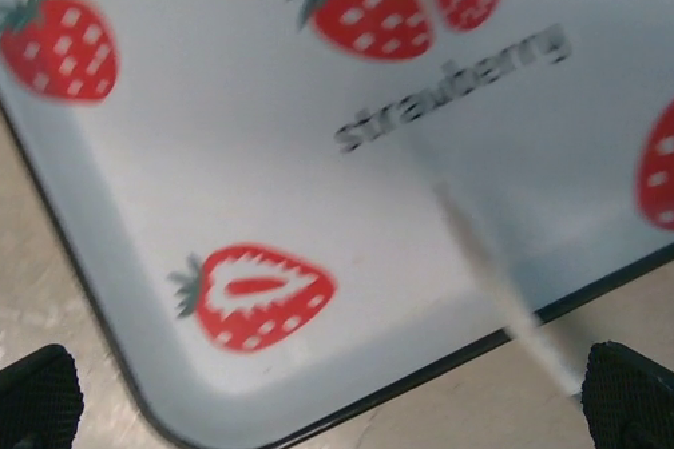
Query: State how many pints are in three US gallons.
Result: 24 US pints
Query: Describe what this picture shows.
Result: A white tray decorated with red strawberries and the word "strawberry" lies on a beige surface, with a blurry, thin, pale object across its edge and two dark gripper fingers at the bottom corners.
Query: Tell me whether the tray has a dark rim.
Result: Yes, the tray has a dark rim along its edge.
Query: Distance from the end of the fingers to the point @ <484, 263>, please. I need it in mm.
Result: Approx. 150 mm.
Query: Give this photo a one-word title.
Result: Strawberries
